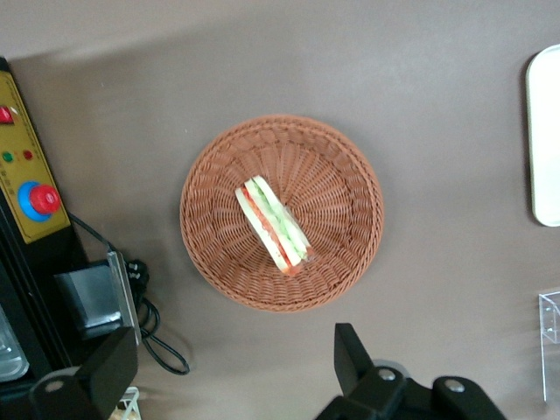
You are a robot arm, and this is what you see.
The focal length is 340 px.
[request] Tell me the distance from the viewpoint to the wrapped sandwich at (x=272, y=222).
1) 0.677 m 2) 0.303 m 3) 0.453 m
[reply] 3) 0.453 m
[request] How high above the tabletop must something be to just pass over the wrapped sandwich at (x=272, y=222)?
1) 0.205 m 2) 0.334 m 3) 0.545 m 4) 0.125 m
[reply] 4) 0.125 m
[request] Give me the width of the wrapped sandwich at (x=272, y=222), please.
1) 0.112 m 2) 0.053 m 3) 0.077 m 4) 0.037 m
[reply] 2) 0.053 m
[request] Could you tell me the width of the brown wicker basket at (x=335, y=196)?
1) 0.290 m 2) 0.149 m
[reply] 1) 0.290 m
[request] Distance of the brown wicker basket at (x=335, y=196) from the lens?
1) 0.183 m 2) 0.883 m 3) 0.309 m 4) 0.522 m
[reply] 4) 0.522 m
